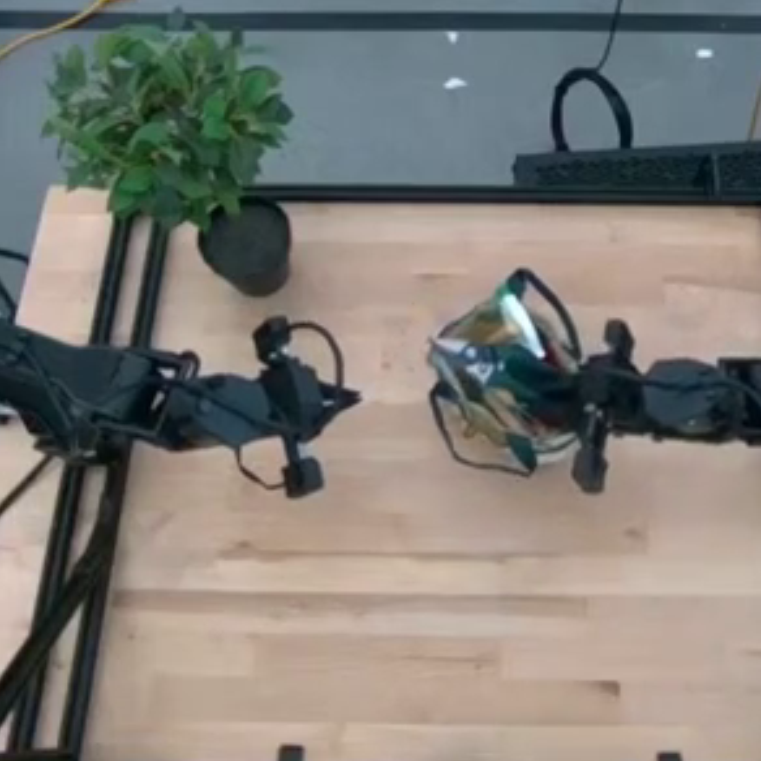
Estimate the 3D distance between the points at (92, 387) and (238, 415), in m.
0.135
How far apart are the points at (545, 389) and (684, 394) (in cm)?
18.4
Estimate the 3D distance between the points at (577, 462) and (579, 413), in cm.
6.2
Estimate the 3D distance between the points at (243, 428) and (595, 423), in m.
0.348
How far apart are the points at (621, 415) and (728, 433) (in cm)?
11.8
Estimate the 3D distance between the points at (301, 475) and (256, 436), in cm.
5.8
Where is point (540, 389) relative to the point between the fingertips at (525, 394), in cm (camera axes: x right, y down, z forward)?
1.6, -0.7, -1.1
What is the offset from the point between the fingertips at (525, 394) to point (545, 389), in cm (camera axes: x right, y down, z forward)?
2.1, -0.7, -1.3
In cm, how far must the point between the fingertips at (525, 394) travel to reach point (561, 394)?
3.9
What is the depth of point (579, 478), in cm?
80.6
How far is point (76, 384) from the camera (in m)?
0.726
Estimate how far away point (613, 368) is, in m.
0.792
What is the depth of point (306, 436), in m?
0.830
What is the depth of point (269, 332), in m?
0.842
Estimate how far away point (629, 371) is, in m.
0.813
